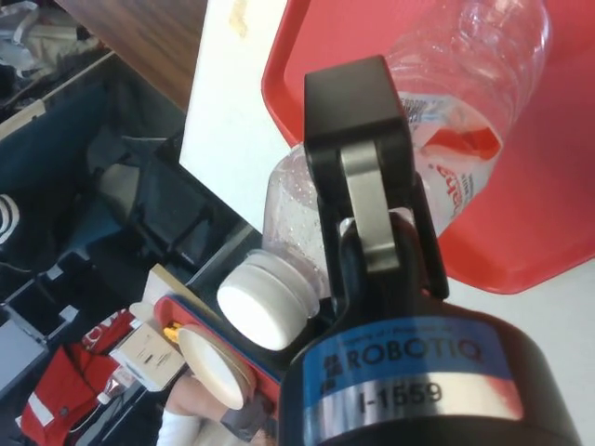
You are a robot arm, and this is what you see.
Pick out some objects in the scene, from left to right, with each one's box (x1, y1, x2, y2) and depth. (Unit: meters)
red bag: [21, 309, 134, 446], 2.682 m
small white box: [111, 324, 185, 392], 1.387 m
red tray: [154, 296, 280, 408], 1.313 m
red tray: [262, 0, 595, 294], 0.397 m

